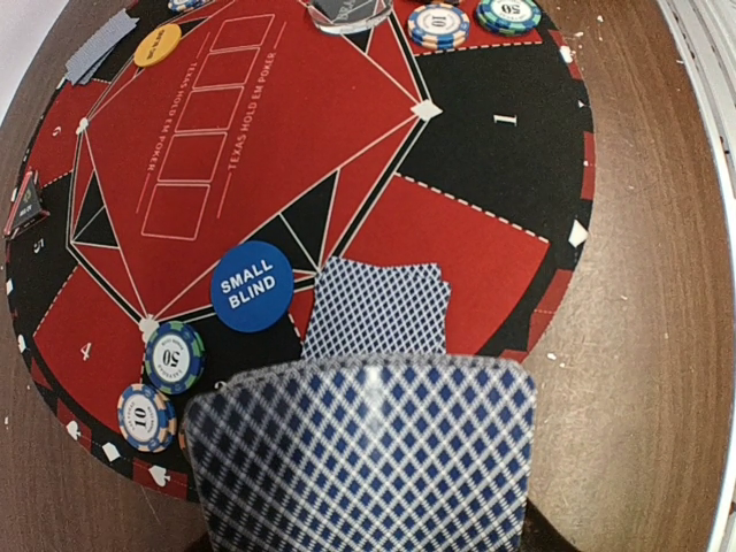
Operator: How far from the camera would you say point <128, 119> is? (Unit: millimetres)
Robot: 238 millimetres
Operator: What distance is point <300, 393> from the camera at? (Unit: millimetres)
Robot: 60 millimetres
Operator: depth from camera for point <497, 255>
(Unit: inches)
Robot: 7.2 inches
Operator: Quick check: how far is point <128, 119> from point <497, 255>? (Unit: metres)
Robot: 0.282 metres
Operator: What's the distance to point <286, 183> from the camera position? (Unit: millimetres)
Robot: 206 millimetres
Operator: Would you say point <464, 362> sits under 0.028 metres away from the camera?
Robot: No
